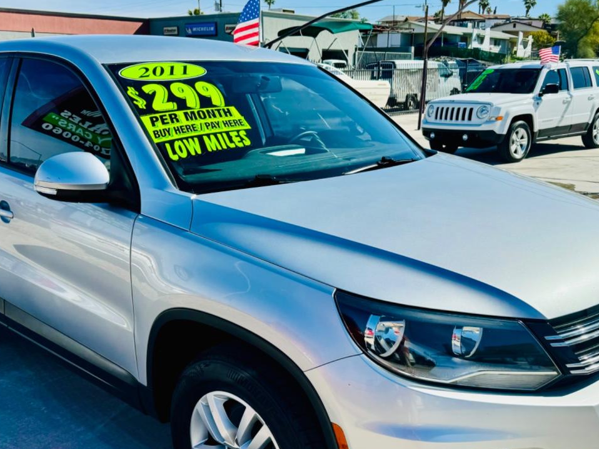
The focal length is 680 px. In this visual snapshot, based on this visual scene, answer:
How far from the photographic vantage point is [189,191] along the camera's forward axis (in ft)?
8.23

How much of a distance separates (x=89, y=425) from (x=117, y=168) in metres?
1.42

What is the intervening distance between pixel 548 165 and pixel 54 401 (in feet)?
34.5

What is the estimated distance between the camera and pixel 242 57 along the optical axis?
3.42 metres

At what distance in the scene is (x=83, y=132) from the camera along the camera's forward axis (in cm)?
289

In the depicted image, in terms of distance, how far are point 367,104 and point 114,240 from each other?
1.81 m

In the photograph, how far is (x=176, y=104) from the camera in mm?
2835

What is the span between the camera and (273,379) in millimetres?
2071

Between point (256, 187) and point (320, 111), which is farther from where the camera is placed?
point (320, 111)

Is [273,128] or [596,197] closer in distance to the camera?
[273,128]

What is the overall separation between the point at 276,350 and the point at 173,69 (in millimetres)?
1537

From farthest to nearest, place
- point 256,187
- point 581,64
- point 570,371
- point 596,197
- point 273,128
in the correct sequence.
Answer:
point 581,64
point 596,197
point 273,128
point 256,187
point 570,371

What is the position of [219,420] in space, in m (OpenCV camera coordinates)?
(-0.27, 0.67, 2.30)

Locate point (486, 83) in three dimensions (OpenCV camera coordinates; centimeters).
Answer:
(373, -282, 1368)

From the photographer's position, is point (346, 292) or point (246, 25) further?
point (246, 25)

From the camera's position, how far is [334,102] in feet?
11.8

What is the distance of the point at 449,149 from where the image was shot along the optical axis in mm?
13685

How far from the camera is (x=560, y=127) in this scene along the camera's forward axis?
527 inches

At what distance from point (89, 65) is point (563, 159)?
11.6m

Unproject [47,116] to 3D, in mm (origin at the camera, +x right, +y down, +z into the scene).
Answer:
(-1130, -483, 3099)

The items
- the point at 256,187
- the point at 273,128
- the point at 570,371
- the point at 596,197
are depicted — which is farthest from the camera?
the point at 596,197

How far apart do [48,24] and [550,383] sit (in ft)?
167

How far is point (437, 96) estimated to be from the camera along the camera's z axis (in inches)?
989
